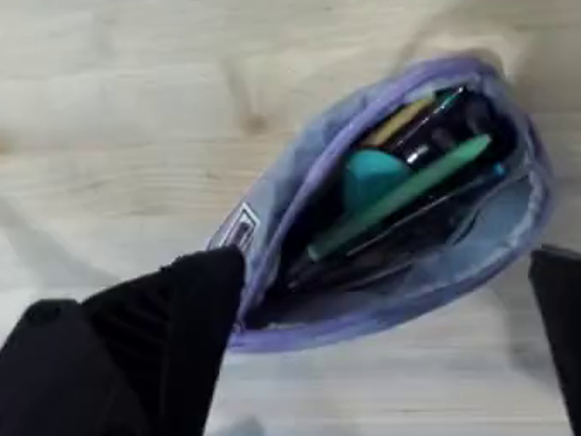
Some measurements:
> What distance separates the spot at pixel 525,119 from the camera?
0.290 m
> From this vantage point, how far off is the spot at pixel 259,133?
0.386 m
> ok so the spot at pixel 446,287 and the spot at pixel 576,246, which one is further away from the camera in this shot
The spot at pixel 576,246
